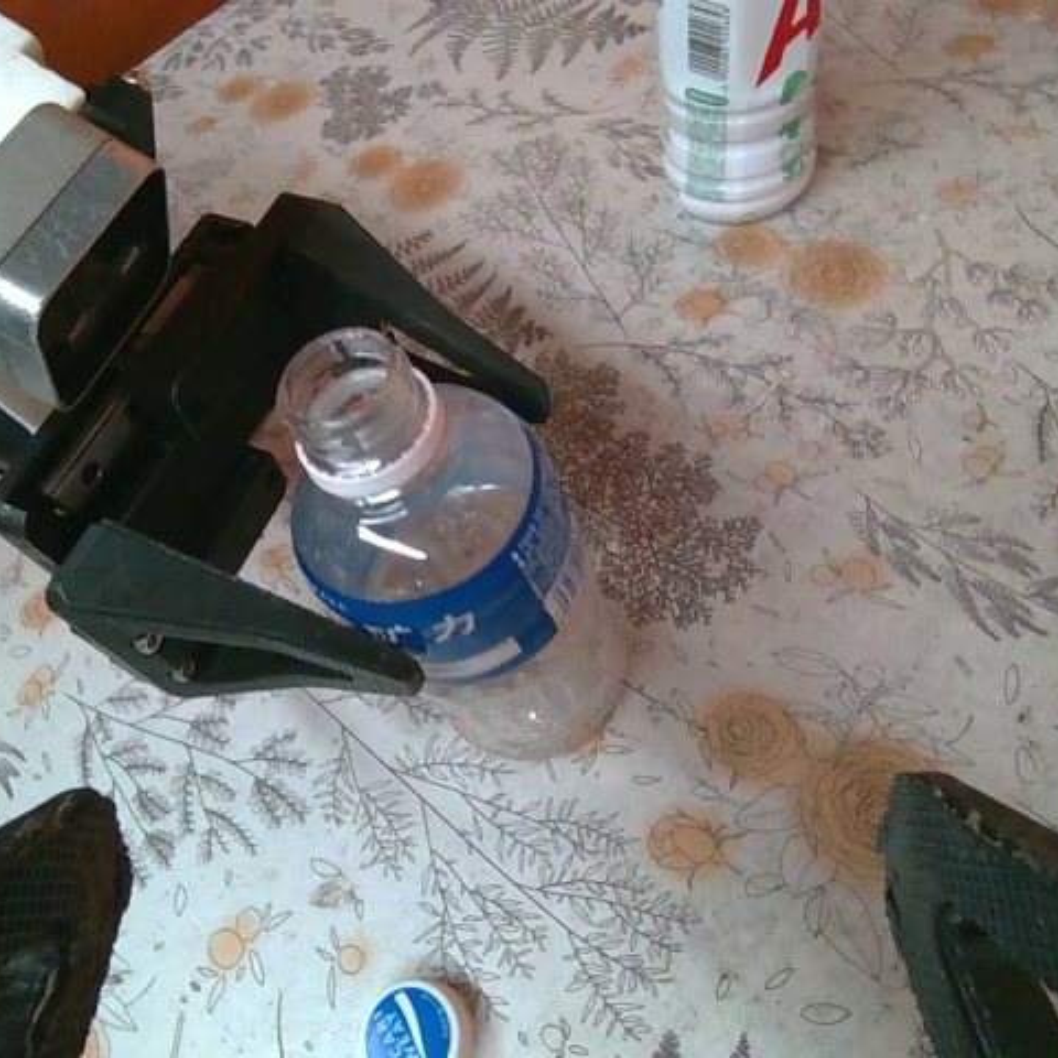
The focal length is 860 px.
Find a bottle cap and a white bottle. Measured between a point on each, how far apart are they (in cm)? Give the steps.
Bottle cap: pixel (417, 1019), depth ≈ 23.3 cm
White bottle: pixel (735, 56), depth ≈ 31.5 cm
Offset in the image plane ≈ 32.9 cm
Depth offset = 31.5 - 23.3 = 8.2 cm
Distance = √(offset in the image plane² + depth offset²) = √(32.9² + 8.2²) = 33.9 cm
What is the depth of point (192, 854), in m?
0.29
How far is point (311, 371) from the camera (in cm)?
16.8
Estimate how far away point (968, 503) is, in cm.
29.0
